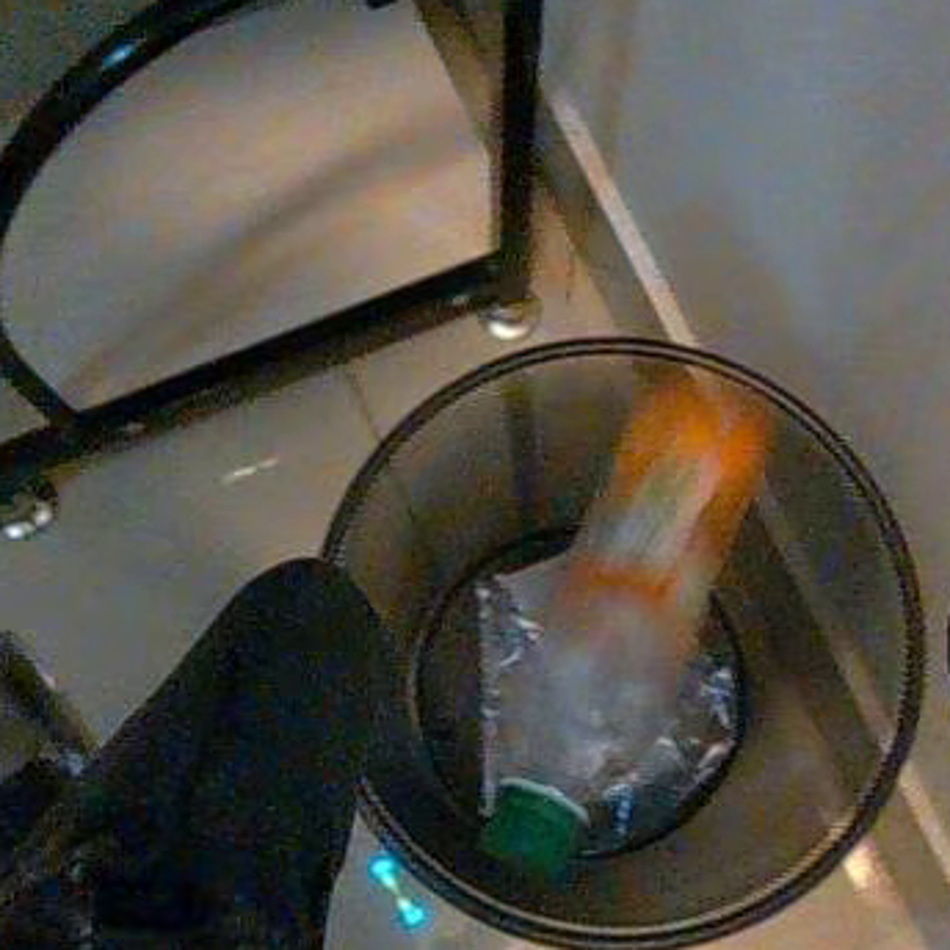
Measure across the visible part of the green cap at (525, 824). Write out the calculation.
Physical span ~ 4.8 cm
Edges: (492, 812), (577, 844)
Apparent span = sqrt((577 - 492)**2 + (844 - 812)**2) = 91 px
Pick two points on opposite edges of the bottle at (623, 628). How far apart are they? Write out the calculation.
Physical span ~ 8.3 cm
Edges: (549, 603), (691, 651)
Apparent span = sqrt((691 - 549)**2 + (651 - 603)**2) = 150 px
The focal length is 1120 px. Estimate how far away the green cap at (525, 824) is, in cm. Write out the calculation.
Distance from the camera = focal length * physical span / apparent span = 1120 * 4.8 / 91 = 59.1 cm
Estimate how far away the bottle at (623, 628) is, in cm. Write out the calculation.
Distance from the camera = focal length * physical span / apparent span = 1120 * 8.3 / 150 = 62.0 cm
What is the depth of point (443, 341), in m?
0.73
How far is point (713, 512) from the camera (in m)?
0.58
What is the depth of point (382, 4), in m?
0.79
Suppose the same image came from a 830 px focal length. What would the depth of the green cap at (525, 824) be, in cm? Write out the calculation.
Distance from the camera = focal length * physical span / apparent span = 830 * 4.8 / 91 = 43.8 cm
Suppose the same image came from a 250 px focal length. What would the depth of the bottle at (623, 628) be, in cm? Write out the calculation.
Distance from the camera = focal length * physical span / apparent span = 250 * 8.3 / 150 = 13.8 cm
